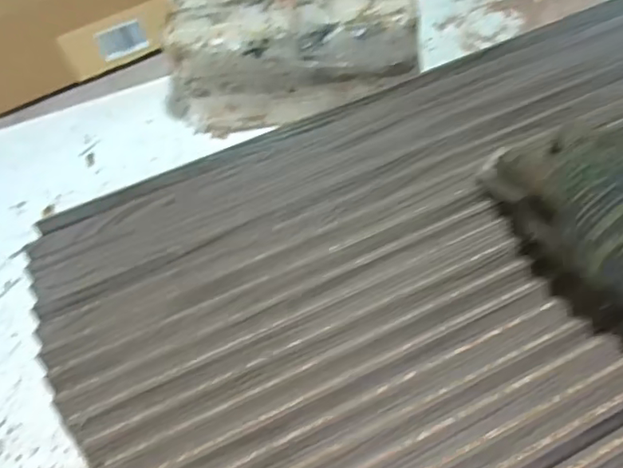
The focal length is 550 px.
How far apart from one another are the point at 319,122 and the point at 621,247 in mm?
294

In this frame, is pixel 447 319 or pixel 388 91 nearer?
pixel 447 319

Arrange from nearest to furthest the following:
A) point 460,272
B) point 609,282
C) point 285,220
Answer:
point 609,282 → point 460,272 → point 285,220

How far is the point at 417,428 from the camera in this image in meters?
0.355

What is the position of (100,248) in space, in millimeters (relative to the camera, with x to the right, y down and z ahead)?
(-170, 13, 468)

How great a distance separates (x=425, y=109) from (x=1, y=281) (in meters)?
0.412

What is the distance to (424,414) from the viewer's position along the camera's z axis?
359 mm

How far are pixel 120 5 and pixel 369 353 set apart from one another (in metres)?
0.487

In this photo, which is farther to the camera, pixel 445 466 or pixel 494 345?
pixel 494 345

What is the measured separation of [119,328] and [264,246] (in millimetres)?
124

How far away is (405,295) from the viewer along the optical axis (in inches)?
16.12

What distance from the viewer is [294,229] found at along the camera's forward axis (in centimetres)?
45.6

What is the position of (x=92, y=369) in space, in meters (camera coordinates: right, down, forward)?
(-0.155, 0.098, 0.408)

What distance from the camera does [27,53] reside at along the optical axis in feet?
2.186

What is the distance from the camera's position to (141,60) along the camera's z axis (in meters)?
0.655

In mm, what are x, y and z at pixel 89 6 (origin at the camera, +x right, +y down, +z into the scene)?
(-240, -249, 646)

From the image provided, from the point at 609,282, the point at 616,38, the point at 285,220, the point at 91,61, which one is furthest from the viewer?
the point at 91,61

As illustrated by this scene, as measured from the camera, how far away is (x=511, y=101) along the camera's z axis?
0.502 m

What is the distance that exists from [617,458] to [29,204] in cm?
54.9

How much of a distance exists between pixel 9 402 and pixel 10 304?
0.292ft

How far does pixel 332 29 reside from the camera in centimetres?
49.1

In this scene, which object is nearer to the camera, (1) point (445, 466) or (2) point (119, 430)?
(1) point (445, 466)

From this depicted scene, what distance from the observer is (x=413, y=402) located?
1.198ft
